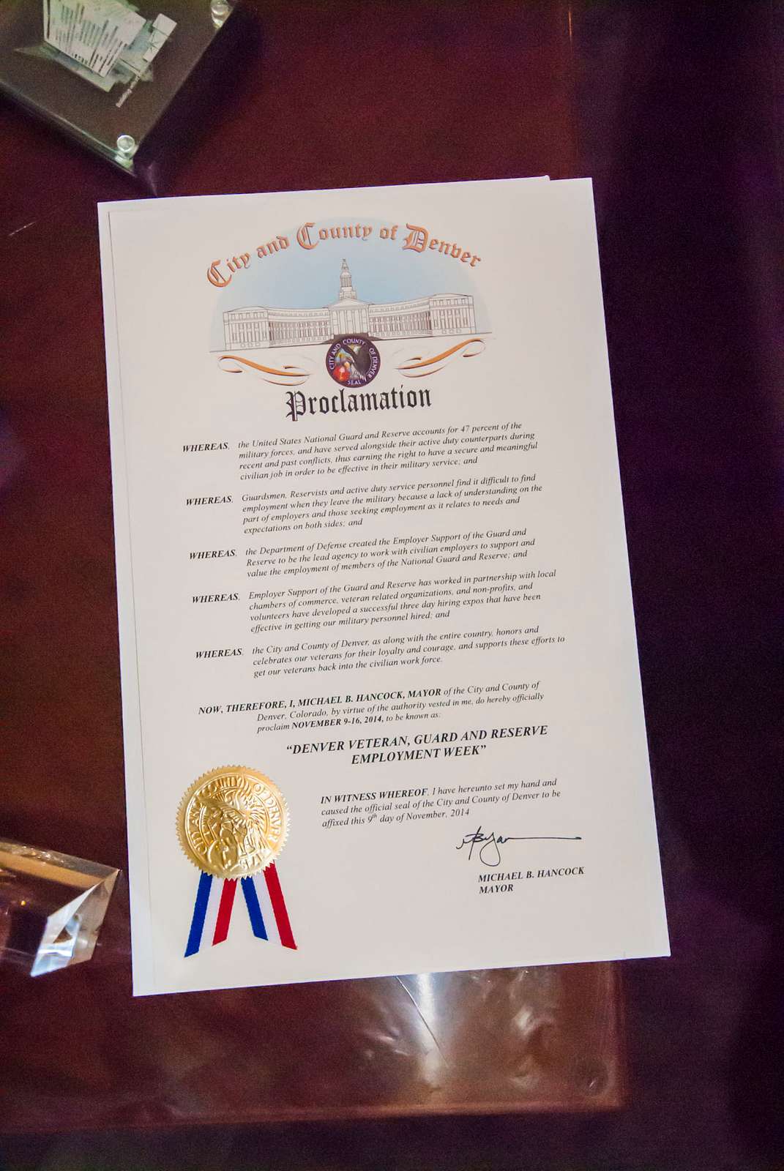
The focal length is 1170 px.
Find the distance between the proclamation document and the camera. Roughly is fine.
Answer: 638 mm.
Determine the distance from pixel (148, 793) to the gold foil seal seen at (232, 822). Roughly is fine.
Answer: 47 mm.
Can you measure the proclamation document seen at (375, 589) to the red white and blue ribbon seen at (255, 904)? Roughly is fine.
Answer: 181 mm.
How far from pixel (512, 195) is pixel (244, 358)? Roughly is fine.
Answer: 177 mm.
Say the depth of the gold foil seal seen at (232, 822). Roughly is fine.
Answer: 625 mm.
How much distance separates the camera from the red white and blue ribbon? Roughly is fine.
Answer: 623 mm.
